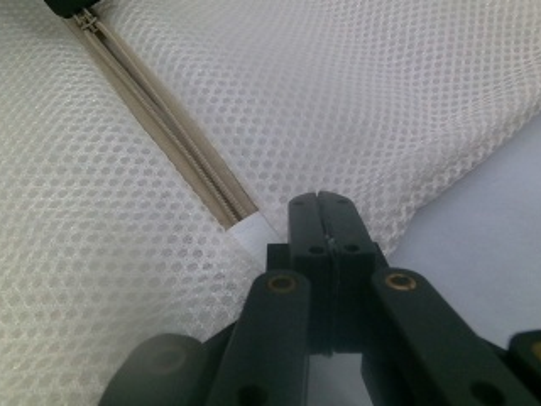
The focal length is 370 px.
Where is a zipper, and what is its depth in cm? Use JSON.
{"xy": [163, 117], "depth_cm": 11.6}
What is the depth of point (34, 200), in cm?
9.6
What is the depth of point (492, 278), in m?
0.12
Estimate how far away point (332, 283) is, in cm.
7.4
